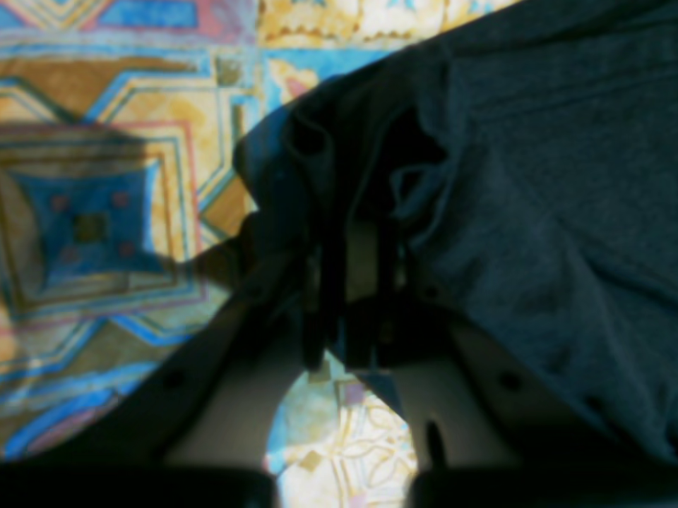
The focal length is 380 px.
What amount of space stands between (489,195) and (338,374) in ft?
0.252

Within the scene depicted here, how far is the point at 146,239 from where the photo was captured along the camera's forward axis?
4.13 inches

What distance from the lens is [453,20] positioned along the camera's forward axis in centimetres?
12.1

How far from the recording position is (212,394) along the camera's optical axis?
63 millimetres

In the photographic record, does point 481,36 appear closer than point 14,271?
No

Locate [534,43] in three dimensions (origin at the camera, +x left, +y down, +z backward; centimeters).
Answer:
(-6.4, -6.9, -12.3)

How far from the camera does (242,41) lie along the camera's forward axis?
0.343 ft

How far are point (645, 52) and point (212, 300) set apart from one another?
0.563ft

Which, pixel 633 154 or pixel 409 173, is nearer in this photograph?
pixel 409 173

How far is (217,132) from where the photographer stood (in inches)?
4.18

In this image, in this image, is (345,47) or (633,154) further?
(633,154)

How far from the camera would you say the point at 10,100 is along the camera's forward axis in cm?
9.2

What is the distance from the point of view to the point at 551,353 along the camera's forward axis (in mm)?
138

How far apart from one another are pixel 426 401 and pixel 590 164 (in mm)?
111

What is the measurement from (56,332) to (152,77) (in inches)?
2.80

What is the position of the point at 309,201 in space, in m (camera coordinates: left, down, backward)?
(0.008, -0.014, -0.106)

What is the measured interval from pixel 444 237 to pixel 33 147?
113mm

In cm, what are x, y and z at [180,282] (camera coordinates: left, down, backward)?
(4.4, 0.8, -10.9)

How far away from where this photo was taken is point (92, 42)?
9.5cm

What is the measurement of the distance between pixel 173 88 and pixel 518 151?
10.8 centimetres

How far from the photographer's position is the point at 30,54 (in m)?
0.092
